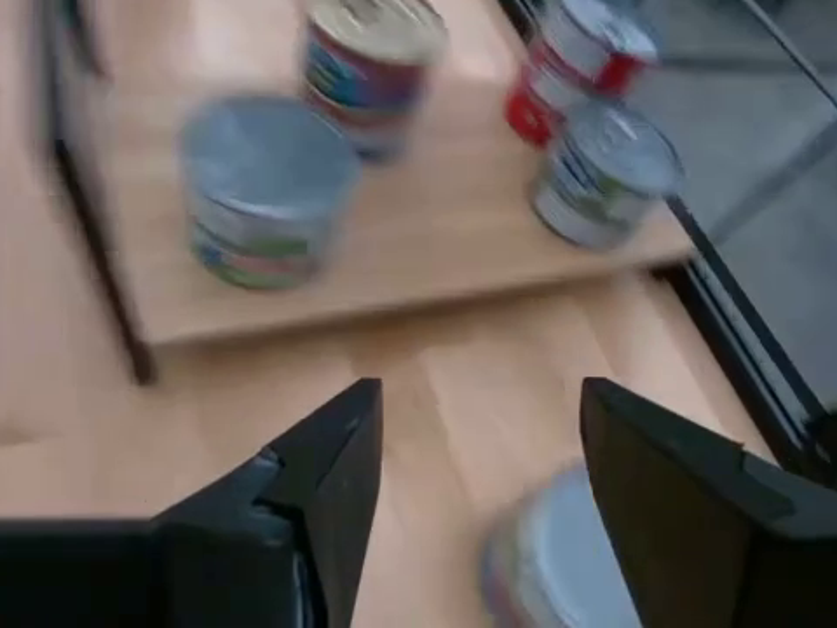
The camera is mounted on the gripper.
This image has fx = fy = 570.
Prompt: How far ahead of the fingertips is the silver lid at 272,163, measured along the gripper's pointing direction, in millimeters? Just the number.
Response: 194

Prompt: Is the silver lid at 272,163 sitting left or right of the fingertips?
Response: left

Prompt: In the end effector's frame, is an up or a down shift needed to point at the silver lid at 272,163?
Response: up

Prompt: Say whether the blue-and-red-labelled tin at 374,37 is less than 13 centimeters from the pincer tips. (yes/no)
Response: no

